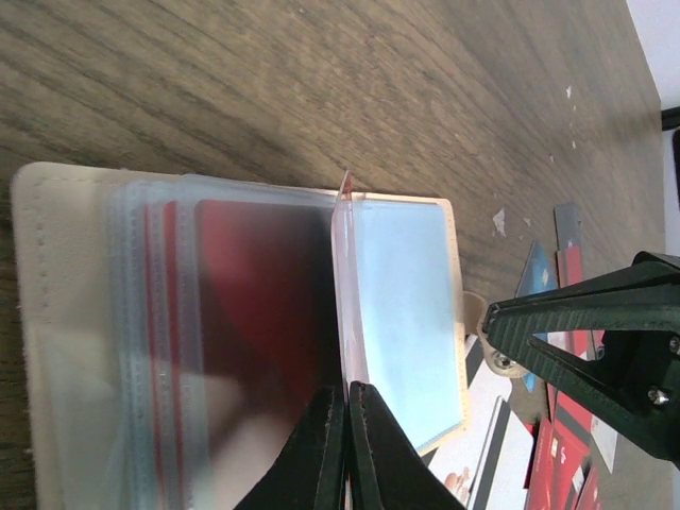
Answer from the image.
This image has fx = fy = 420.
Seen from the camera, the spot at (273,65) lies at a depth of 13cm.
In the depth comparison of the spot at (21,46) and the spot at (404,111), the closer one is the spot at (21,46).
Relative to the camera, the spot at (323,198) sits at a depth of 14cm.
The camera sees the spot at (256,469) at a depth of 11cm.
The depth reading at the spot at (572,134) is 35cm.
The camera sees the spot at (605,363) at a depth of 18cm.
